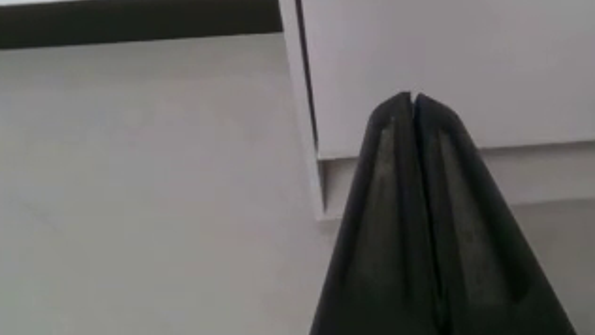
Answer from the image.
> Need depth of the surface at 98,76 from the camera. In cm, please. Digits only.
65.1
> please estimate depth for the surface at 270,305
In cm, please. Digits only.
52.8
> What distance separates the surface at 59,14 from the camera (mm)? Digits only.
634
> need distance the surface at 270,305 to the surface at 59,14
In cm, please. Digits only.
36.2
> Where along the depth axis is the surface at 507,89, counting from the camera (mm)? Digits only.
386
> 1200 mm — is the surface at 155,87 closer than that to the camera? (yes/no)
yes
